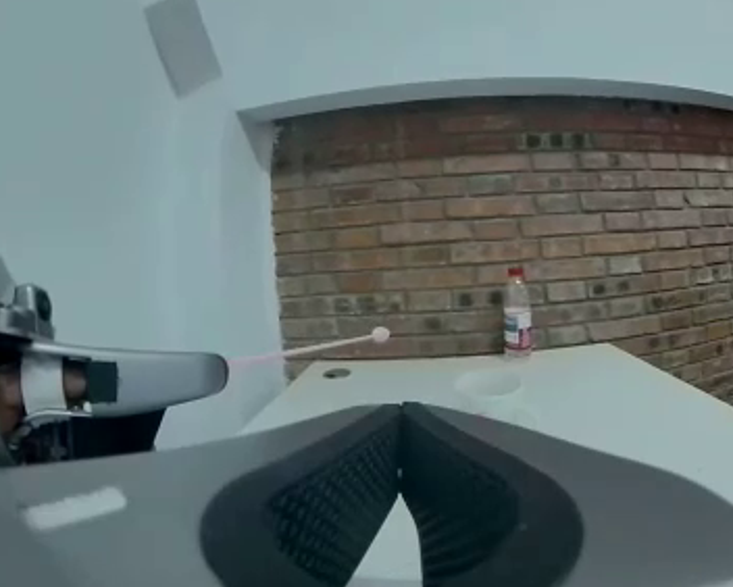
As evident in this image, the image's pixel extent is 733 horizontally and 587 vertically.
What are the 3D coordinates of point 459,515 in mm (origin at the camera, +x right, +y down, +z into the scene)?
(25, 64, 79)

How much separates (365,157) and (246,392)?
0.665 metres

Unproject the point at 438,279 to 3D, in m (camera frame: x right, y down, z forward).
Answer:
(0.182, -0.033, 0.783)

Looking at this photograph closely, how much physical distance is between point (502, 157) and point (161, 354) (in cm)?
81.9

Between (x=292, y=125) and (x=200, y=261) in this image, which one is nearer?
(x=200, y=261)

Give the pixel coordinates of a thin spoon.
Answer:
(305, 346)

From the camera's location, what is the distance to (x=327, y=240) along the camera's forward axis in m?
0.832

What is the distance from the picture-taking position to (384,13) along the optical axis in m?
0.587

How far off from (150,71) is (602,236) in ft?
3.982

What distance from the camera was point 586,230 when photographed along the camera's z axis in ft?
2.255

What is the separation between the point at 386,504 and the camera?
10.4 cm

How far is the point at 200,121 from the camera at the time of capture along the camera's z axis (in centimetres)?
65.8

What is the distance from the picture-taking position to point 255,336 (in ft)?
2.576

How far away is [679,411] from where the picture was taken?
0.334 m

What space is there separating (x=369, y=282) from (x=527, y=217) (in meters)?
0.445

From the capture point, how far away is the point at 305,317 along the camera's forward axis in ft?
2.842

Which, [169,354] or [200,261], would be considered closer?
[169,354]

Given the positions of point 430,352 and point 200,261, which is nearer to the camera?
point 200,261
